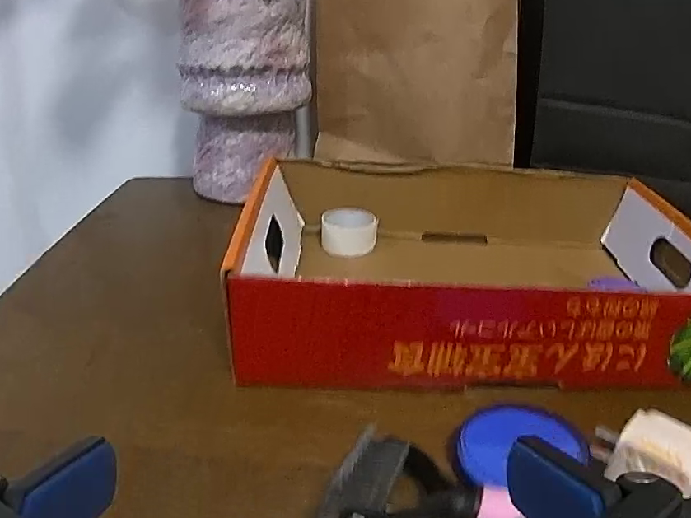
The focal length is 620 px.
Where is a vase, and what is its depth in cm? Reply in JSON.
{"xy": [245, 47], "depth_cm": 52.3}
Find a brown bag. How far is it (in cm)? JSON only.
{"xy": [414, 28], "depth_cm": 55.9}
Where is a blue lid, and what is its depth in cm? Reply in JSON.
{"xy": [487, 433], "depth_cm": 28.7}
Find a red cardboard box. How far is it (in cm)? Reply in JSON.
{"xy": [350, 318], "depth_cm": 31.7}
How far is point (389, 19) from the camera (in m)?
0.563
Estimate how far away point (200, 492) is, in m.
0.270
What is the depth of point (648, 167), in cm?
53.8
